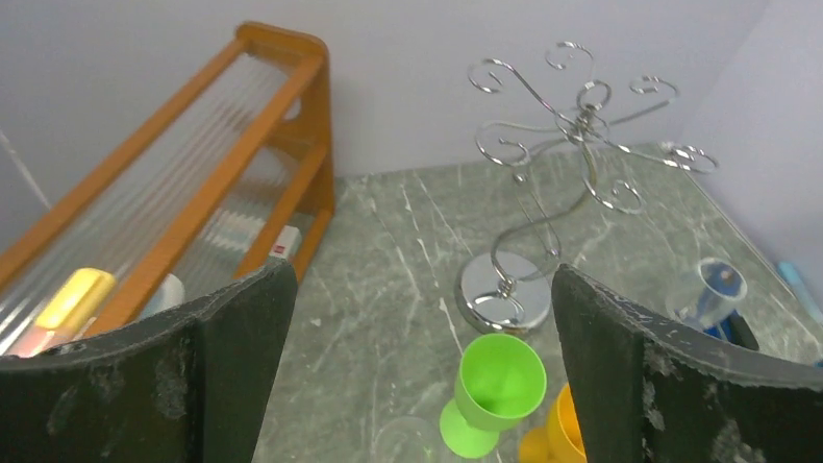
the green cup left or right of hand = right
